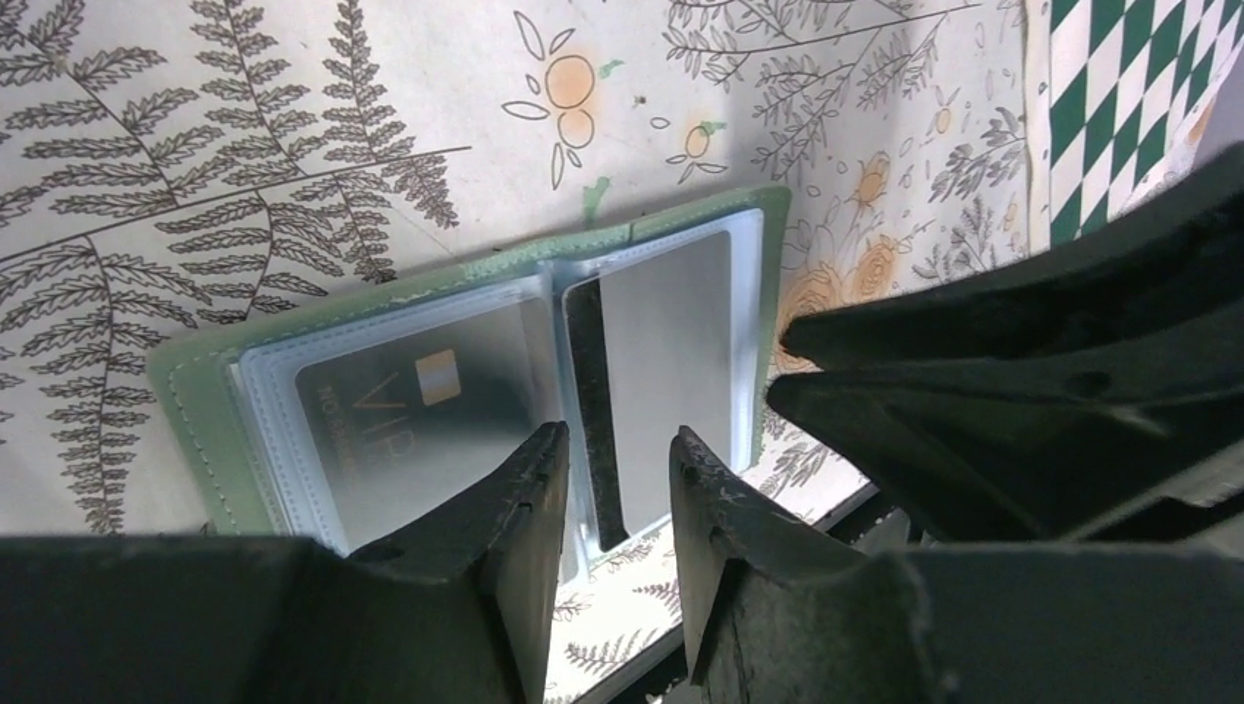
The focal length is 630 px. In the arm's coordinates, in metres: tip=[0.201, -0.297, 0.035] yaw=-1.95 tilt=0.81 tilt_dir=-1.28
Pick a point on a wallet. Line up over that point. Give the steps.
Wallet: pixel (351, 404)
Where the gripper would land: (579, 415)
Offset right in the image ≈ -0.053 m
Offset up in the image ≈ 0.019 m
Image right, in the arm's axes = (cos(yaw), sin(yaw)) = (cos(-1.95), sin(-1.95)) = (-0.370, -0.929)
Image up, in the arm's axes = (-sin(yaw), cos(yaw)) = (0.929, -0.370)
Move = offset right · image right + offset up · image up = -0.053 · (-0.370, -0.929) + 0.019 · (0.929, -0.370) = (0.037, 0.042) m
Goal = tip + move = (0.201, -0.297) + (0.037, 0.042) = (0.238, -0.255) m
Length of the move = √(0.037² + 0.042²) = 0.056 m
Lined up to begin with (within 0.02 m)? 0.056 ≥ 0.02, so no
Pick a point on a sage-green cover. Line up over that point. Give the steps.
Sage-green cover: pixel (188, 365)
Where the gripper would land: (579, 415)
Offset right in the image ≈ -0.076 m
Offset up in the image ≈ 0.032 m
Image right, in the arm's axes = (cos(yaw), sin(yaw)) = (cos(-1.95), sin(-1.95)) = (-0.370, -0.929)
Image up, in the arm's axes = (-sin(yaw), cos(yaw)) = (0.929, -0.370)
Move = offset right · image right + offset up · image up = -0.076 · (-0.370, -0.929) + 0.032 · (0.929, -0.370) = (0.058, 0.059) m
Goal = tip + move = (0.201, -0.297) + (0.058, 0.059) = (0.259, -0.238) m
Length of the move = √(0.058² + 0.059²) = 0.083 m
Lined up to begin with (within 0.02 m)? 0.083 ≥ 0.02, so no
